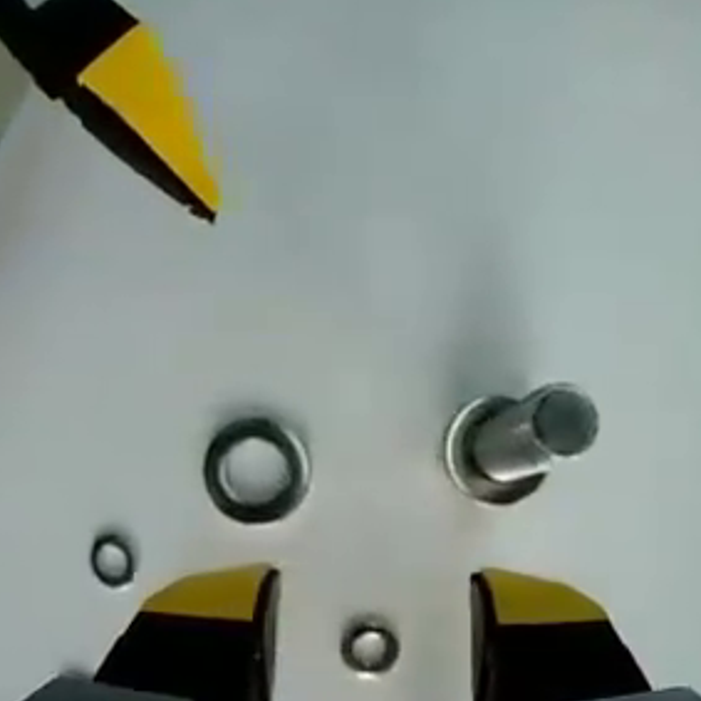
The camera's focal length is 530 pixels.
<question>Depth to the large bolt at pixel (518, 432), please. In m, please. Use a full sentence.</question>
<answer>The large bolt at pixel (518, 432) appears at a camera distance of 0.120 m.</answer>
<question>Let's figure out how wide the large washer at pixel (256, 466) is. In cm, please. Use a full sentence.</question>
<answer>The estimated width of the large washer at pixel (256, 466) is 3.5 cm.</answer>
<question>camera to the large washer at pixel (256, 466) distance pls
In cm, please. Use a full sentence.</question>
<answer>Along the camera's viewing axis, the large washer at pixel (256, 466) is 16.8 cm out.</answer>
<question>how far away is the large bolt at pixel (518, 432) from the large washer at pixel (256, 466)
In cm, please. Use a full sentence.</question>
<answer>The vector from the large washer at pixel (256, 466) to the large bolt at pixel (518, 432) has a length of 8.8 cm.</answer>
